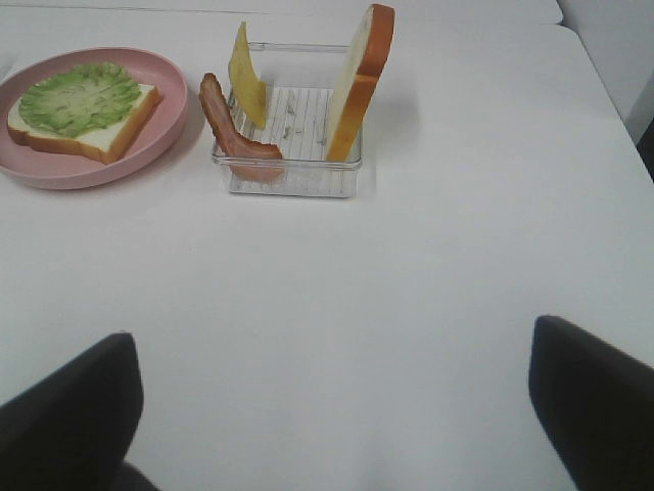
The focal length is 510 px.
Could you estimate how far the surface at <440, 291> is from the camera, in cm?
It's roughly 41.4 cm from the lens.
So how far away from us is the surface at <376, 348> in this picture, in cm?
Depth: 38.1 cm.
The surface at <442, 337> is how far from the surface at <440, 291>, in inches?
roughly 1.6 in
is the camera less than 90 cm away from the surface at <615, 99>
Yep
